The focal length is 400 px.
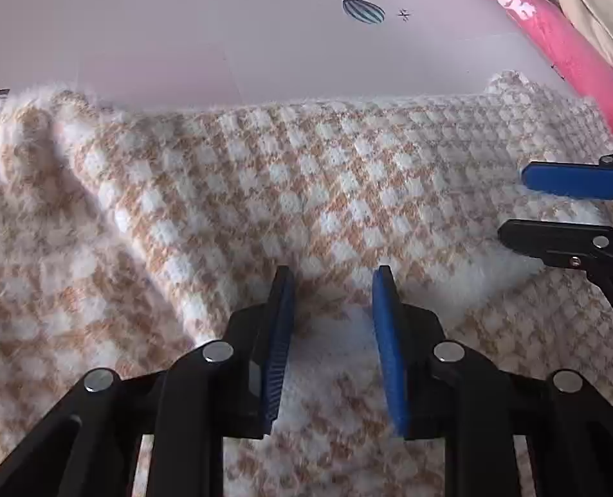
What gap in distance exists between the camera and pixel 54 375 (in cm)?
10.0

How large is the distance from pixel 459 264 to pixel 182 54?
0.195 metres

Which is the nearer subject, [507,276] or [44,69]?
[507,276]

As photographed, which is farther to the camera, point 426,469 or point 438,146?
point 438,146

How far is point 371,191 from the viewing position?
14.5 cm

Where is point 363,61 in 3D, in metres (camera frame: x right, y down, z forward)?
(0.039, -0.128, 0.247)

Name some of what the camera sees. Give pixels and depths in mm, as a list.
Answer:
- sweater (203, 192): 127 mm

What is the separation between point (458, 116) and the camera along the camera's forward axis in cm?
17.8

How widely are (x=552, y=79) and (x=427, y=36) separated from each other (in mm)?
129

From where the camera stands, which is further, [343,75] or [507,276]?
[343,75]

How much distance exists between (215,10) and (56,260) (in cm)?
21.9

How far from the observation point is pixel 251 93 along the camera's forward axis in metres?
0.206

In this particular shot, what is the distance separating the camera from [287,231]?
13.6cm

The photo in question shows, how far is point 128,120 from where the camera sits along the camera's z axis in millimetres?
121

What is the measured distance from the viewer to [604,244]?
119 mm

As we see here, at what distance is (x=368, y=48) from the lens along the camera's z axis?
0.257 meters

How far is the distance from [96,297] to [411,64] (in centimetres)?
25.5

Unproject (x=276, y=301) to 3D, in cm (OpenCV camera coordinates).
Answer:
(-0.8, 1.4, 10.6)
